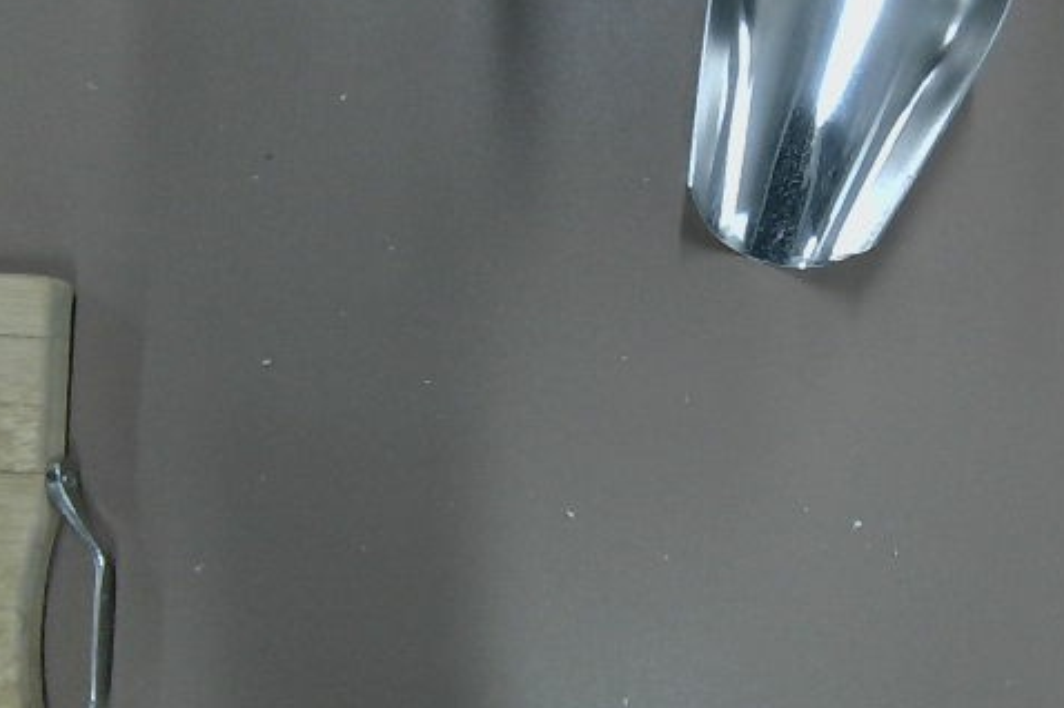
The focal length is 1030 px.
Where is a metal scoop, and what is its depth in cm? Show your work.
Location: (853, 54)
Edges: (701, 45), (972, 82)
Size in pixels = sqrt((972 - 701)^2 + (82 - 45)^2) = 274 px
True size ≈ 9.2 cm
Distance from the camera = focal length * true size / size in pixels = 1030 * 9.2 / 274 = 34.6 cm
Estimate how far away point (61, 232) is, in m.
0.35
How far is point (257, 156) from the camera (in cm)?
35.8
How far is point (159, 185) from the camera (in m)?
0.36
